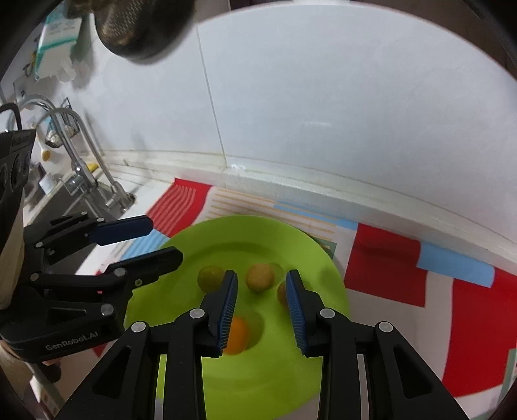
Toward the speckled tan fruit at pixel 261,274, does the round lime-green plastic plate at pixel 266,381 need to move up or down in the image?
up
From this view, does the speckled tan fruit at pixel 261,274 appear narrower than 1 cm? (yes/no)
no
Using the round lime-green plastic plate at pixel 266,381 as the baseline, is the speckled tan fruit at pixel 261,274 closer to the camera or farther from it?
farther
